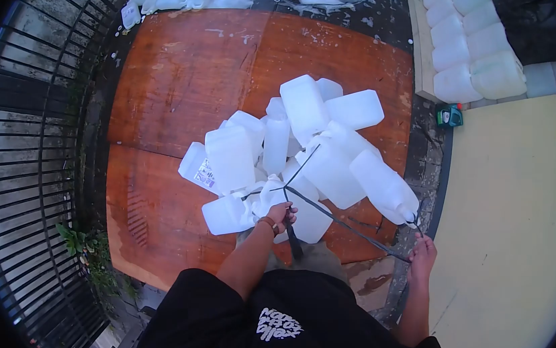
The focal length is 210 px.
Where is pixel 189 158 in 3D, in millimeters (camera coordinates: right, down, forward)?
(-420, -71, 908)

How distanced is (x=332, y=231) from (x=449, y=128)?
139.7 cm

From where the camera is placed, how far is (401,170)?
139.0cm

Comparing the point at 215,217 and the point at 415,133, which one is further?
the point at 415,133

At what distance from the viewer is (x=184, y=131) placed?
4.353 feet

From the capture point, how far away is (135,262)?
1.46 meters

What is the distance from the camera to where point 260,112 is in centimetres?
129.8

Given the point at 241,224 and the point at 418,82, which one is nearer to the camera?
the point at 241,224

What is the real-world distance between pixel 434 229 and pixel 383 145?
0.94 meters

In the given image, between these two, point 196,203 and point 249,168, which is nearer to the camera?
point 249,168

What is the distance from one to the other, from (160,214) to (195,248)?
390 mm

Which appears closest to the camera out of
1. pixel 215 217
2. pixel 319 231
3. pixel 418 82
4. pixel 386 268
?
pixel 319 231

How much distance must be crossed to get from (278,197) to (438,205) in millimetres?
1554

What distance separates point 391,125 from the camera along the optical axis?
134.2cm

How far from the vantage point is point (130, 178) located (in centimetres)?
140.4

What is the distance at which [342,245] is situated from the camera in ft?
4.75

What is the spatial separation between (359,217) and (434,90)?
1.21m

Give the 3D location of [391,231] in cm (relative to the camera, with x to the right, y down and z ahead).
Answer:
(92.5, 48.5, 146.2)

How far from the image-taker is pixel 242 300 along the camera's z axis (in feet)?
1.12

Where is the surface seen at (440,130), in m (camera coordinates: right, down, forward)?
(1.445, -0.371, 1.389)

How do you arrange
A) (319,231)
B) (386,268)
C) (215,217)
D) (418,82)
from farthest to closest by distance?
(386,268) → (418,82) → (215,217) → (319,231)

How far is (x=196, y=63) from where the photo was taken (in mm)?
1269

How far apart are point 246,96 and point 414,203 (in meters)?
1.17
